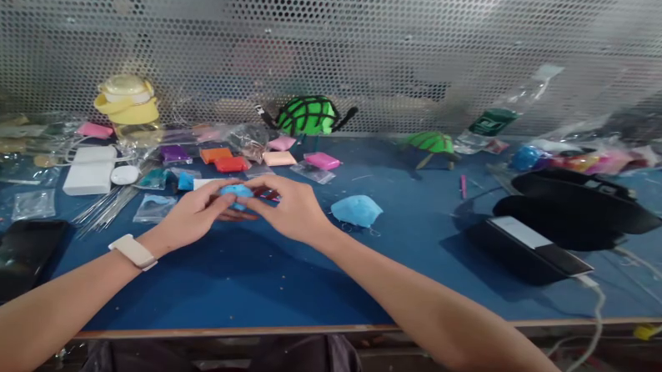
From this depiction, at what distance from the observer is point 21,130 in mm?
404

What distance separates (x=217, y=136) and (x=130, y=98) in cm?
20.2

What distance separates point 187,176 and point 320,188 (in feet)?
0.838

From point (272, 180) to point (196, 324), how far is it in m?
0.249

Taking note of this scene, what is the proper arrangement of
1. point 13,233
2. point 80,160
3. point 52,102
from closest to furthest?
point 13,233 < point 80,160 < point 52,102

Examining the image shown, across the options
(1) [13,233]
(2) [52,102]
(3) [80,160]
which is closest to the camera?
(1) [13,233]

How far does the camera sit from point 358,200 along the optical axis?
0.474 metres

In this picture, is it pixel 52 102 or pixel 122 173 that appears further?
pixel 52 102

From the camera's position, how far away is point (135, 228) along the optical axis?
32.2cm

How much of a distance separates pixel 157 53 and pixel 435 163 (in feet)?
2.288

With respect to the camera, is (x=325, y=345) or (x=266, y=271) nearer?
(x=266, y=271)

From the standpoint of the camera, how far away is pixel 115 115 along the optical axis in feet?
1.447

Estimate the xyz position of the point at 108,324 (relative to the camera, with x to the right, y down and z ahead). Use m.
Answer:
(-0.236, 0.200, 0.198)

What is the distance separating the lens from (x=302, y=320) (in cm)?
29.1

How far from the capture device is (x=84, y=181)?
0.346 metres

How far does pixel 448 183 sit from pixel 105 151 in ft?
2.334

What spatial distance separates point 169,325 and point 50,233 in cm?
26.3

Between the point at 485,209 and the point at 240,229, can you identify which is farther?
the point at 485,209

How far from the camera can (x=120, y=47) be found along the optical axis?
54.0 cm

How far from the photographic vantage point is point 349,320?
313mm

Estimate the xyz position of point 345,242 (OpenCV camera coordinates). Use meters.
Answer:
(0.019, 0.092, 0.340)

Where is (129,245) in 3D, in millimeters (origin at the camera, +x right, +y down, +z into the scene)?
(-224, 84, 236)

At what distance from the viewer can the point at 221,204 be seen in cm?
31.6
